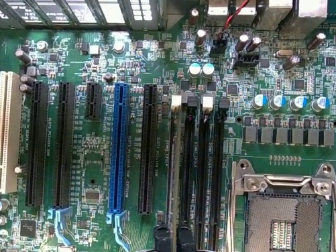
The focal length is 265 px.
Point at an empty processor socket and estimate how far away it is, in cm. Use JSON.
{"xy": [285, 228], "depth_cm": 18.0}
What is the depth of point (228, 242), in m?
0.182
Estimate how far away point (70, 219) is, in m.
0.193
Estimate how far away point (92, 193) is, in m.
0.192
